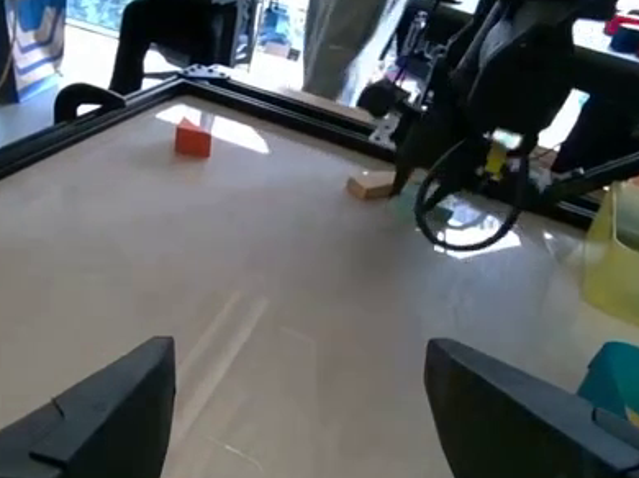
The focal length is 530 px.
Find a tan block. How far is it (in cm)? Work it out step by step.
Pixel: (371, 185)
Opposite edges: (348, 184), (392, 184)
Apparent span = 392 - 348 = 44 px
Physical span ~ 5.2 cm
Depth = focal length * physical span / apparent span = 530 * 5.2 / 44 = 62.6 cm
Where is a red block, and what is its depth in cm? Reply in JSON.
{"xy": [192, 136], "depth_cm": 61.0}
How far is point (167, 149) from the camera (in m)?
0.626
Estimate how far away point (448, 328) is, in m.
0.449
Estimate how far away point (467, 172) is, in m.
0.455
